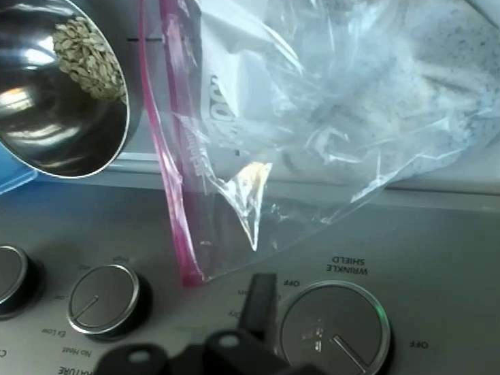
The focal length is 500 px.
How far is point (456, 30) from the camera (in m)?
0.287
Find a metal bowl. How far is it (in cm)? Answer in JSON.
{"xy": [61, 128], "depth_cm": 34.6}
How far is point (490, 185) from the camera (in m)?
0.341
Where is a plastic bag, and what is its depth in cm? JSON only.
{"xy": [324, 91], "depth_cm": 30.0}
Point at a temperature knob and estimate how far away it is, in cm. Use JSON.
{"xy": [333, 336], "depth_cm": 27.8}
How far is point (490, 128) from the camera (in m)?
0.306
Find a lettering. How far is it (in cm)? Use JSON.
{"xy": [70, 372], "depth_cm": 31.8}
